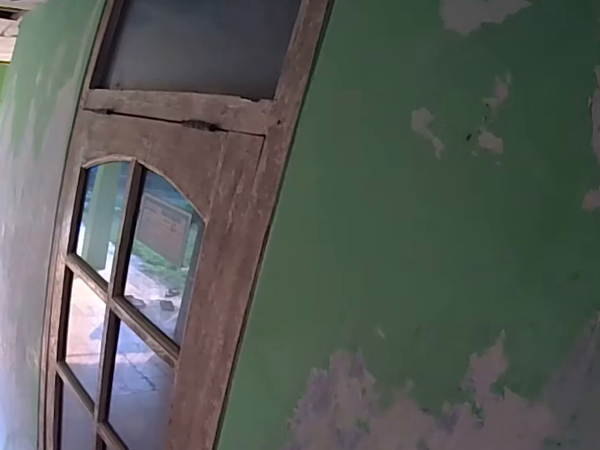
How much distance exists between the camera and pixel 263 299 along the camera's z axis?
590 mm

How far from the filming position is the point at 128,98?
0.916m

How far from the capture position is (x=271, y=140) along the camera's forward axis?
1.990ft

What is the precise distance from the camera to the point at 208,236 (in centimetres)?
68.8

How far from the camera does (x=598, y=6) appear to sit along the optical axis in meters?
0.340

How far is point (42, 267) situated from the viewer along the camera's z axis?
124.3 centimetres

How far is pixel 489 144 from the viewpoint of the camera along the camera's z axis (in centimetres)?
40.7

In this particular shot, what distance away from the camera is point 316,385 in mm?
515

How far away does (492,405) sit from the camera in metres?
0.376
